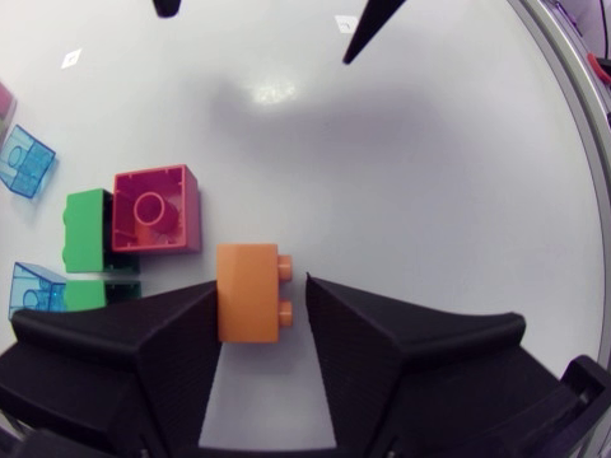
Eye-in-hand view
Q1. How far does the camera sit from the orange brick at pixel (246, 299)?
(1) 612 mm
(2) 319 mm
(3) 166 mm
(4) 87 mm
A1. (4) 87 mm

Q2. With the red brick at pixel (155, 209) as zero, what's the depth of the spot at pixel (346, 13)?
(1) 29 mm
(2) 46 mm
(3) 75 mm
A2. (2) 46 mm

Q3. Estimate how far from the lens the spot at pixel (70, 66) is.
(1) 395 mm
(2) 700 mm
(3) 223 mm
(4) 125 mm
A3. (4) 125 mm

Q4. Are the camera and the spot at pixel (251, 314) separated by more than 200 mm?
(1) Yes
(2) No
A4. (2) No

Q5. How much distance separates the camera from the spot at pixel (172, 298)?
(1) 39 mm
(2) 66 mm
A5. (2) 66 mm

Q6. Depth reading at the spot at pixel (401, 71)?
(1) 144 mm
(2) 50 mm
(3) 30 mm
(4) 85 mm
A6. (1) 144 mm

Q7. Depth to the spot at pixel (423, 209), please.
(1) 33 mm
(2) 130 mm
(3) 17 mm
(4) 66 mm
A7. (2) 130 mm

